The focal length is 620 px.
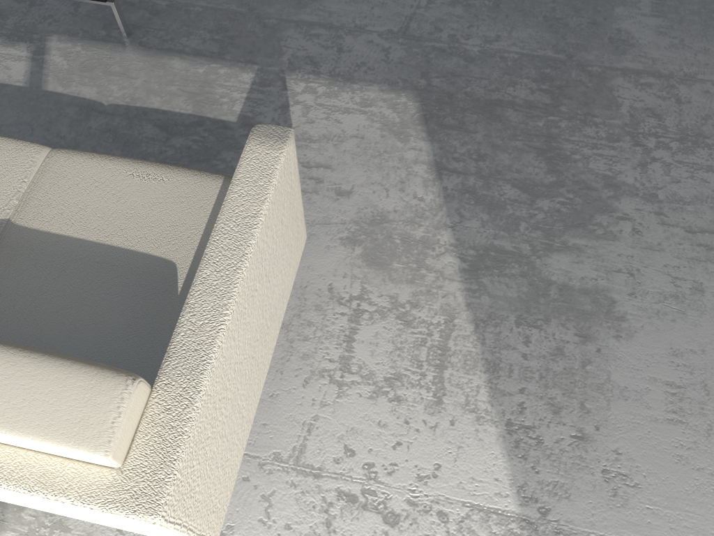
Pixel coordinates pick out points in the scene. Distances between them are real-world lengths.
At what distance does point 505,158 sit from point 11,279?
1456 millimetres

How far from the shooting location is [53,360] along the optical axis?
0.98 meters

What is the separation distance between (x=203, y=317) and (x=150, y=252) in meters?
0.38

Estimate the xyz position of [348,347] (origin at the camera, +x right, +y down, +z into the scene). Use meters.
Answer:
(-0.02, 0.22, 1.69)

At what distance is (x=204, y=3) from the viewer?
2.38 m

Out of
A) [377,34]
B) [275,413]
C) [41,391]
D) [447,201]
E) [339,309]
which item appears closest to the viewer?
[41,391]

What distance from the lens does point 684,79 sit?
2.19 m

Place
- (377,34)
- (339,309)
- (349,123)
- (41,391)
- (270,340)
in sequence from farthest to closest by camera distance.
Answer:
(377,34) > (349,123) > (339,309) > (270,340) > (41,391)

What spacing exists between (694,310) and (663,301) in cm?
9

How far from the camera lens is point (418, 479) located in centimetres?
152

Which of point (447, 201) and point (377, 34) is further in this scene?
point (377, 34)

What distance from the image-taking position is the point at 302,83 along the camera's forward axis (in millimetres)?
2172

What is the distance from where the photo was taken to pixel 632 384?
1.64m

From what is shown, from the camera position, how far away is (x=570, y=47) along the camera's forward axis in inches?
89.2

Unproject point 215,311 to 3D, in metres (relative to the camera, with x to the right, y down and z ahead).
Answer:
(-0.25, 0.08, 1.09)

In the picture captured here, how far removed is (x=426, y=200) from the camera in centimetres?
193

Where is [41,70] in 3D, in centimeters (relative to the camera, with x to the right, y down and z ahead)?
(-112, -70, 220)

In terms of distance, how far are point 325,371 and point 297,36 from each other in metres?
1.30

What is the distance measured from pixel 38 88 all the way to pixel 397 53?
1.27m

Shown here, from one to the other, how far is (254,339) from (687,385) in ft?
3.80

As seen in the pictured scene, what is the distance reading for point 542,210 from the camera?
6.28 feet

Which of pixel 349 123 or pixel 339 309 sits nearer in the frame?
pixel 339 309

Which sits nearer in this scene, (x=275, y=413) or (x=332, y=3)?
(x=275, y=413)
